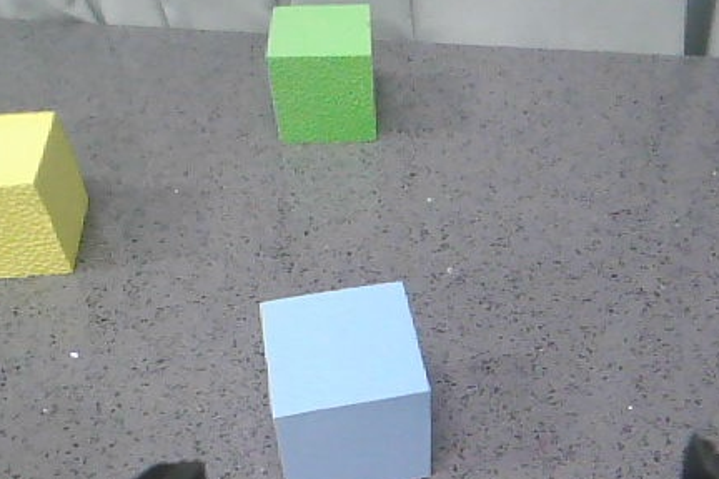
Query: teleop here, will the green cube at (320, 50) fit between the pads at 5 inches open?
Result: Yes
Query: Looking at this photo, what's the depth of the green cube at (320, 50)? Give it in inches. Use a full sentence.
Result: The estimated depth of the green cube at (320, 50) from the camera is 18.7 inches.
